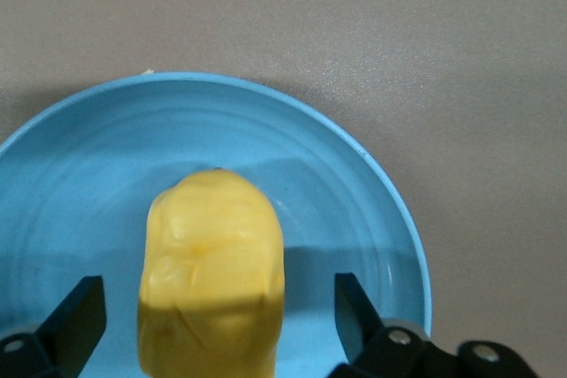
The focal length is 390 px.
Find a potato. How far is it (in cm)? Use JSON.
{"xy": [214, 272], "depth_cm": 12.5}
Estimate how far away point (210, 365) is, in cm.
12.5
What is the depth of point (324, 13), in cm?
17.1
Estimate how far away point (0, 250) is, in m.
0.167
